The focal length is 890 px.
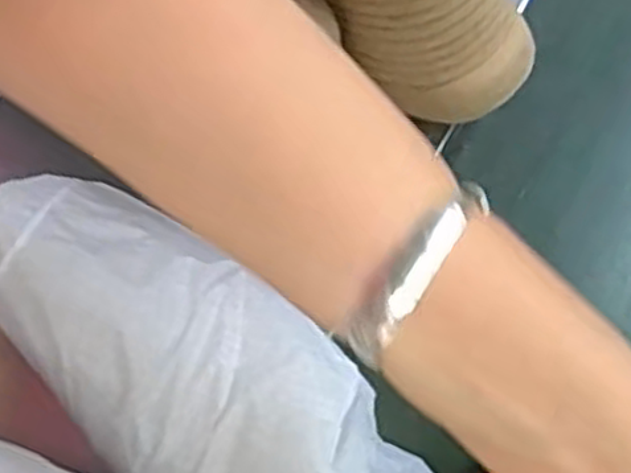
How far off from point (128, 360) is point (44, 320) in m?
0.039

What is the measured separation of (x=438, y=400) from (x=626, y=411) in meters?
0.052

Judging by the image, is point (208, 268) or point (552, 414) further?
point (208, 268)

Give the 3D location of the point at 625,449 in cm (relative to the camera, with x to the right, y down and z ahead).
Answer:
(8.5, 5.8, 24.3)

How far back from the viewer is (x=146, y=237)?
428 millimetres

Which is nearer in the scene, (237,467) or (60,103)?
(60,103)

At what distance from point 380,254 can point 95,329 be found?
0.187 meters

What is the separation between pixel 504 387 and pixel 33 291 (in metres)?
0.220

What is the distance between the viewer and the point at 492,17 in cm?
41.1

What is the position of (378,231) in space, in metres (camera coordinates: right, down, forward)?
(0.017, -0.001, 0.237)

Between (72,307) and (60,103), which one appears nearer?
(60,103)

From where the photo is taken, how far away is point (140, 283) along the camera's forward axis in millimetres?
399

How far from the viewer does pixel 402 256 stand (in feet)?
0.787

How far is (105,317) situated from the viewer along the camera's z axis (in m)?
0.386

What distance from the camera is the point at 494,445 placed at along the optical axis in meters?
0.258

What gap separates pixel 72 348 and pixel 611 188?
11.44 inches

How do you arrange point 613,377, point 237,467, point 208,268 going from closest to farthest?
1. point 613,377
2. point 237,467
3. point 208,268

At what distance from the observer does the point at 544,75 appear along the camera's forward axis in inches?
19.59

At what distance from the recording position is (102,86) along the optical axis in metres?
0.228

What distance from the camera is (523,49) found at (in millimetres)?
434

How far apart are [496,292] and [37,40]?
0.137 meters

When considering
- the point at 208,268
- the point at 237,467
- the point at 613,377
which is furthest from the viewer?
the point at 208,268

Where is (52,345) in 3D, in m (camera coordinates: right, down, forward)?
(-0.111, 0.045, 0.384)
